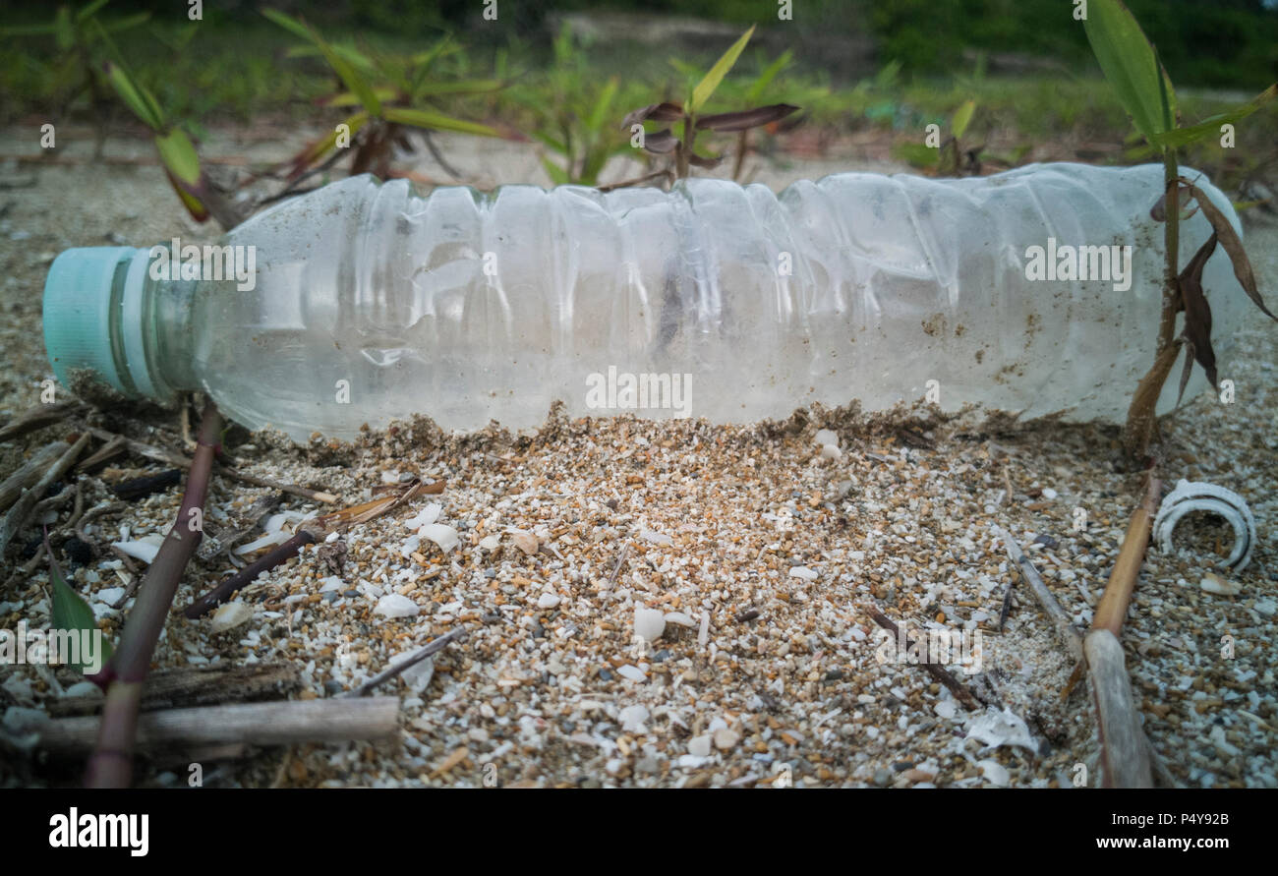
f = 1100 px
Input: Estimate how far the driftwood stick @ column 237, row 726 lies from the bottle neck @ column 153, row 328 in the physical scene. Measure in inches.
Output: 3.8in.
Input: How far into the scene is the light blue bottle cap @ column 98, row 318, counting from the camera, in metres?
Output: 0.205m.
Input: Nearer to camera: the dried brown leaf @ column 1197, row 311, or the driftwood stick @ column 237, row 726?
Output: The driftwood stick.
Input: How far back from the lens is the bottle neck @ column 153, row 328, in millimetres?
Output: 210mm.
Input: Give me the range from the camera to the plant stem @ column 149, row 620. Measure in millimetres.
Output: 158mm.
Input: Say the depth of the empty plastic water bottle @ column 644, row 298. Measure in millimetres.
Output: 230mm.
